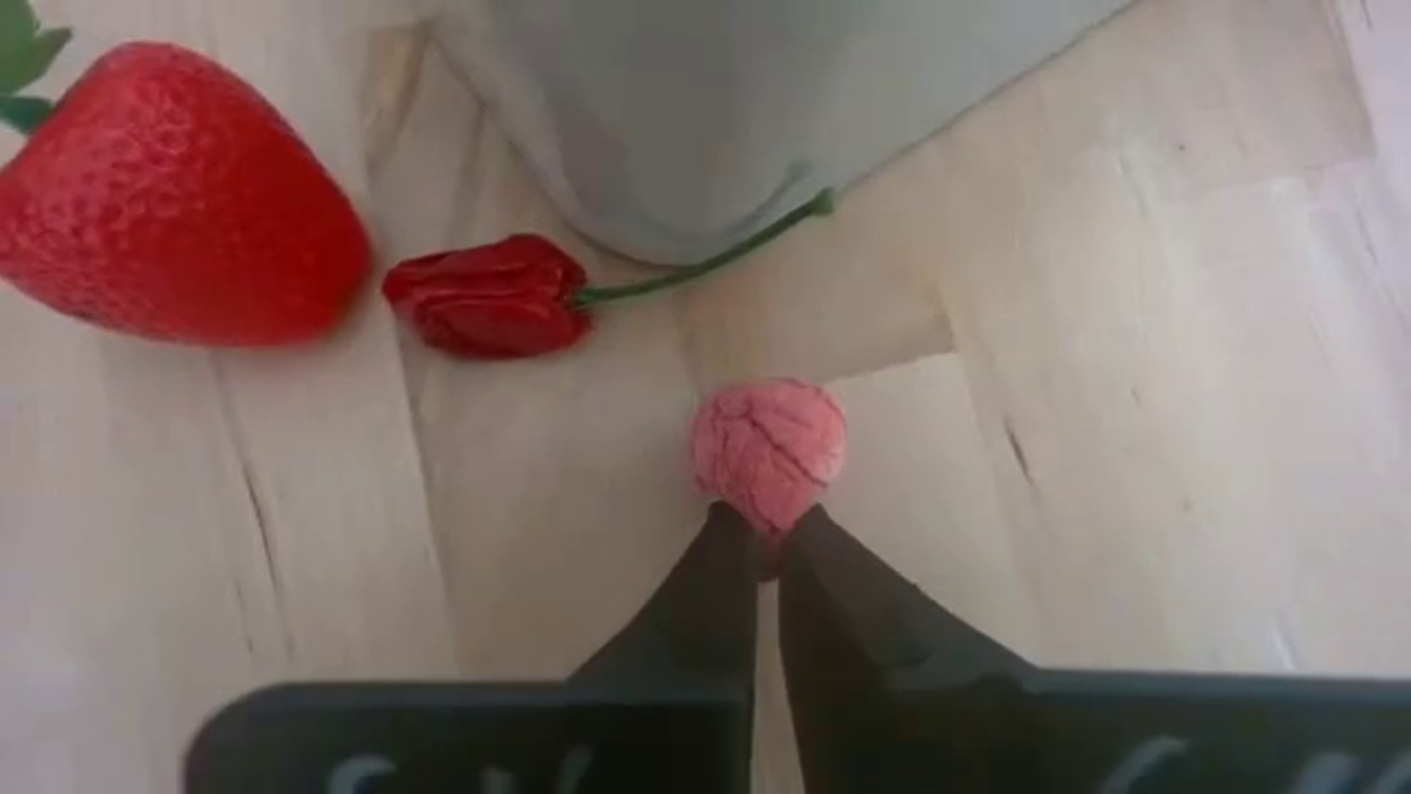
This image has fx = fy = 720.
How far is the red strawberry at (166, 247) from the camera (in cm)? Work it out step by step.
Physical span: about 3.7 cm
Edge pixels: (101, 325), (278, 116)
Span in the image = sqrt((278 - 101)^2 + (325 - 116)^2) = 274 px
Depth = focal length * physical span / span in the image = 720 * 3.7 / 274 = 9.7 cm
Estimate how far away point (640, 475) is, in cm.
11.8
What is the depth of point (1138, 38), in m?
0.137
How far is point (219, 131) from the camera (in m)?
0.093
